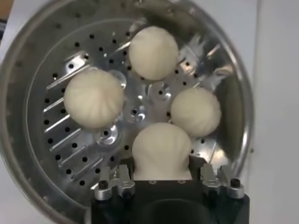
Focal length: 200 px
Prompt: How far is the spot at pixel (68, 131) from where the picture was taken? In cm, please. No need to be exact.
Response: 27cm from the camera.

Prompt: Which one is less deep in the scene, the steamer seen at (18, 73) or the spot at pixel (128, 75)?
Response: The steamer seen at (18, 73), I think.

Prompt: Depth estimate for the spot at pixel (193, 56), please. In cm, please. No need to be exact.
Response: It's 31cm away.

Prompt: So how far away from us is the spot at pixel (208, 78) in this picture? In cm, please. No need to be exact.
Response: Close to 31cm.

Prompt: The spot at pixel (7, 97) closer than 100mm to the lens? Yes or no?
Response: no

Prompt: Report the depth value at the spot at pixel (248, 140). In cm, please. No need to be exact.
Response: 25cm.

